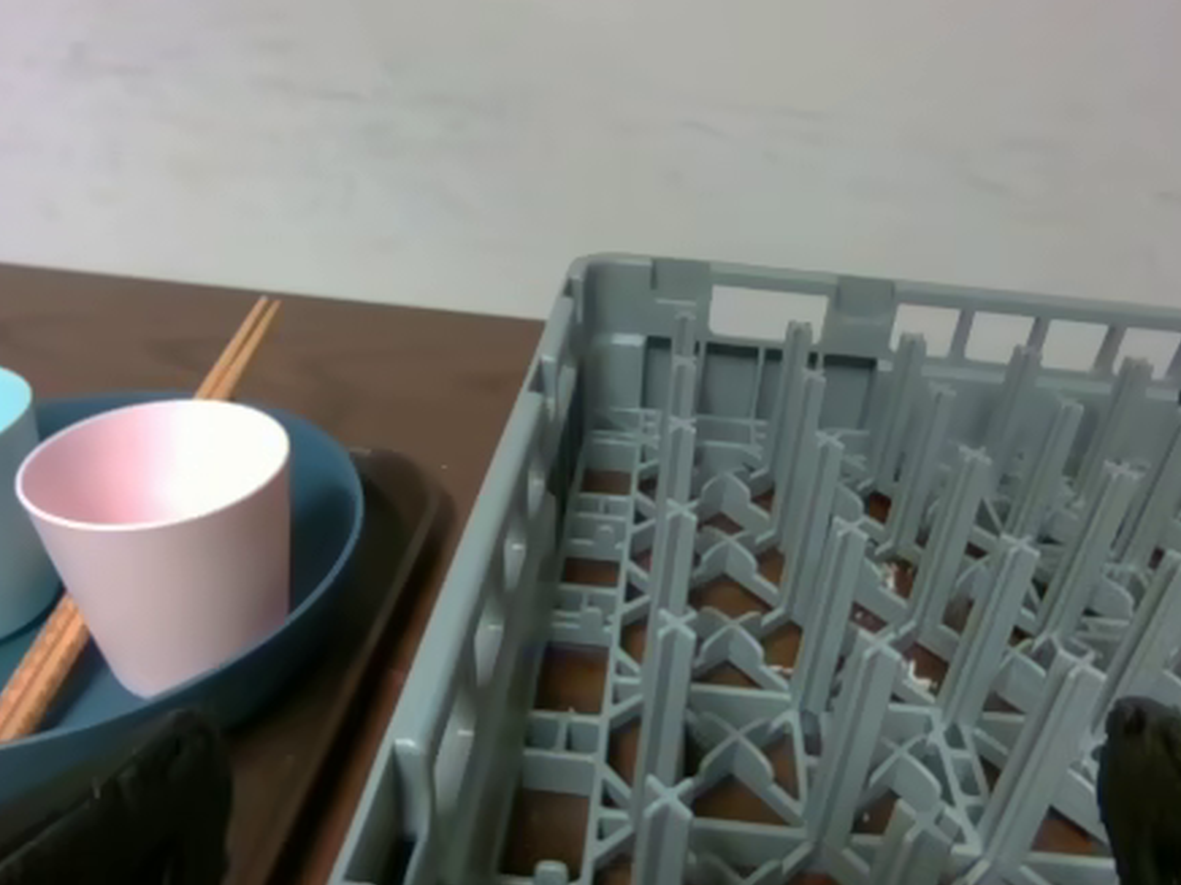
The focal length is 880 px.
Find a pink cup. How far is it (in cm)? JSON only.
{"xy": [155, 488], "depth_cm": 30.4}
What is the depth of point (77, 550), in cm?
24.7
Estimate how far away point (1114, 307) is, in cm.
41.0
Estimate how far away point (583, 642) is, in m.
0.34
